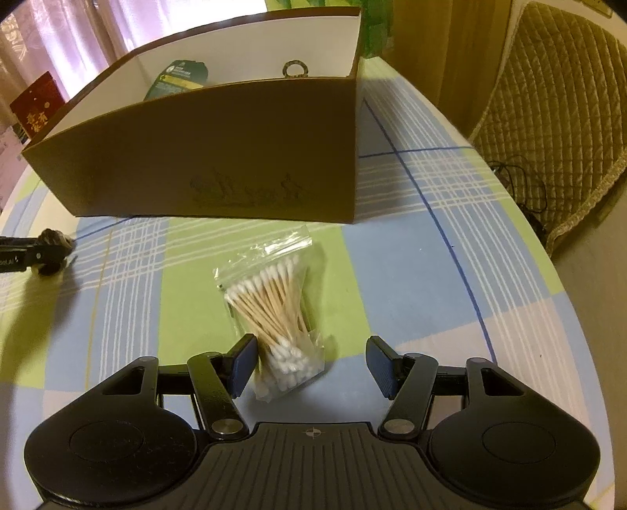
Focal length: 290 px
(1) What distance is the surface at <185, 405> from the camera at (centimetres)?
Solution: 15.0 centimetres
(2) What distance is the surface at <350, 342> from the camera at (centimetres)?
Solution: 17.0 centimetres
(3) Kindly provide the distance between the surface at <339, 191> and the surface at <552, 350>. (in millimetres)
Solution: 185 millimetres
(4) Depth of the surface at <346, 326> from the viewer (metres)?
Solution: 0.175 metres
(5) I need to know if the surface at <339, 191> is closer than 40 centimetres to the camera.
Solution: Yes
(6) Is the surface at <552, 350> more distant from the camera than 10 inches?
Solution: No
